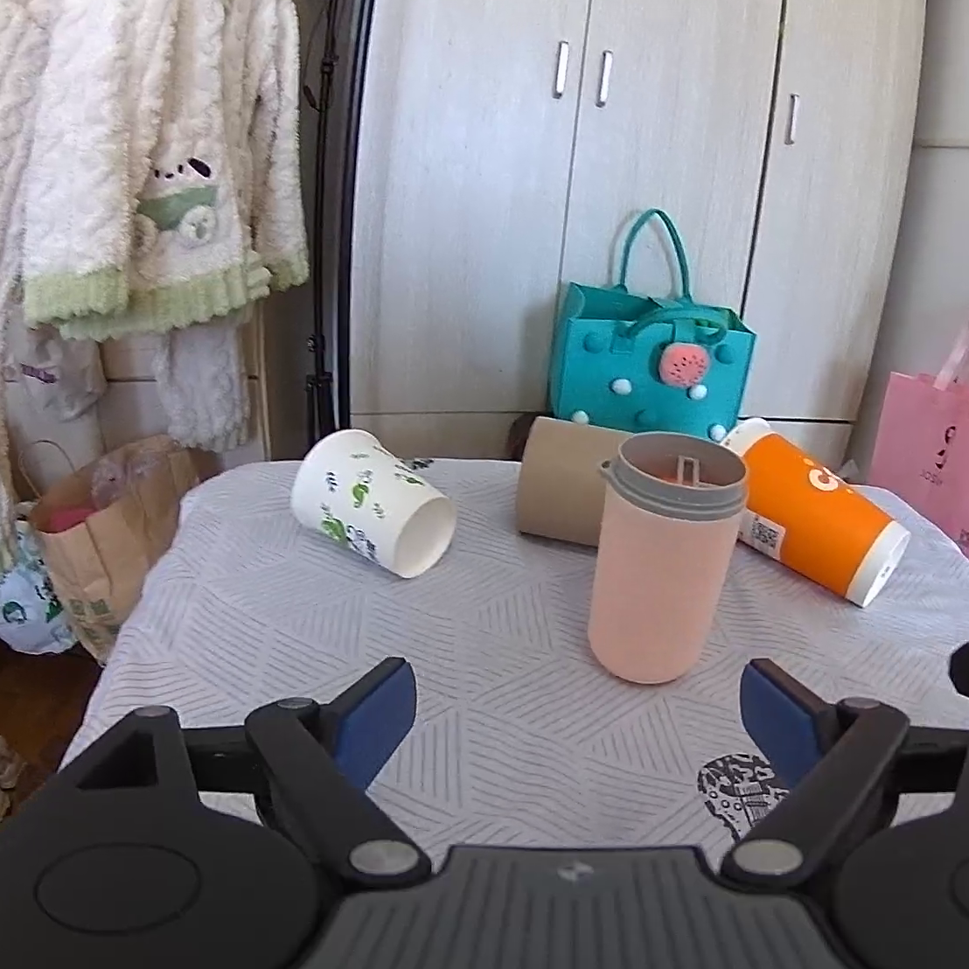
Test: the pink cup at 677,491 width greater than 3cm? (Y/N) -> Y
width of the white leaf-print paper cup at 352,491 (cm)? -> ~5.9cm
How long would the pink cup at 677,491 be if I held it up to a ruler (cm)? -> ~12.1cm
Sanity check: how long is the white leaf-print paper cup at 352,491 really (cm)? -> ~10.0cm
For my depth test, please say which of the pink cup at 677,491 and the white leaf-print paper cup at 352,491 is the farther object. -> The white leaf-print paper cup
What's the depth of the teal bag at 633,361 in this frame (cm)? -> ~92.7cm
